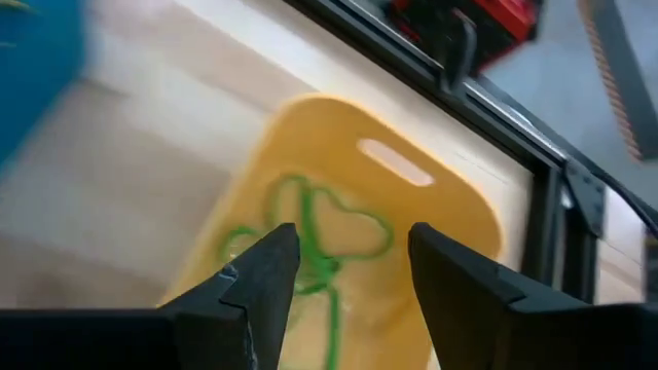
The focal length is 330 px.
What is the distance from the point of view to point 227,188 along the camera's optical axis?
8.17 inches

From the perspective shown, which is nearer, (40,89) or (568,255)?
(40,89)

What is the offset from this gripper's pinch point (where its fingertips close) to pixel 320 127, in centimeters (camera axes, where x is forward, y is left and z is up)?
(6.4, 1.4, 4.6)

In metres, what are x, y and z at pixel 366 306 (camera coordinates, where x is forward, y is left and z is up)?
(0.222, -0.026, -0.083)

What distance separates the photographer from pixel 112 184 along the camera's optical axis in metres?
0.183

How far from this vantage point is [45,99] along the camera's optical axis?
0.176 m

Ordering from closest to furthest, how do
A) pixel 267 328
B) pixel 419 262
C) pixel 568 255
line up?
pixel 267 328
pixel 419 262
pixel 568 255

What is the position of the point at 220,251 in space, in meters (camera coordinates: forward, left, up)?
(0.195, 0.063, -0.041)

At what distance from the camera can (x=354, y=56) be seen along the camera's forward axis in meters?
0.269

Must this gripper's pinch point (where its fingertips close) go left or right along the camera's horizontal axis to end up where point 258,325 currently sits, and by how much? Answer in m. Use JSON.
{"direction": "left", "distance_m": 0.024}

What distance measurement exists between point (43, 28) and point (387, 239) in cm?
24.2

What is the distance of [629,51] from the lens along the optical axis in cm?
231.2

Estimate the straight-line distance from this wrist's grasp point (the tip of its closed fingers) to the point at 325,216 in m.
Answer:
0.116

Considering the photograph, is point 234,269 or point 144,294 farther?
point 144,294

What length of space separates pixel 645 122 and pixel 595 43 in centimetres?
61.5

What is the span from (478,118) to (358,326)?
200 millimetres

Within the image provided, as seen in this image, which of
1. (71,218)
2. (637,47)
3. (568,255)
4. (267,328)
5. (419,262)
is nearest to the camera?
(267,328)

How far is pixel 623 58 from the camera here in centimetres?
225.6

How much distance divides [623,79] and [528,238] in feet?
8.848

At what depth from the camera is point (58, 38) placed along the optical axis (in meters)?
0.185

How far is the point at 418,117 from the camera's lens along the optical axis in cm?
28.3

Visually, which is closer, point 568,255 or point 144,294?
point 144,294

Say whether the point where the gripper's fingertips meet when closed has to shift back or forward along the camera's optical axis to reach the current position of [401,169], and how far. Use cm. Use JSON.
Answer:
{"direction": "forward", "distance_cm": 7.9}

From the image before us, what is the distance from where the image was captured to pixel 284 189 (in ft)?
0.710

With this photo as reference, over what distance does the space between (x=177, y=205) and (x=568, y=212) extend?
337mm

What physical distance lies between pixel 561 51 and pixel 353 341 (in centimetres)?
240.7

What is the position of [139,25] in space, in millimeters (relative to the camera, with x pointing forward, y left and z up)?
(207, 118, 98)
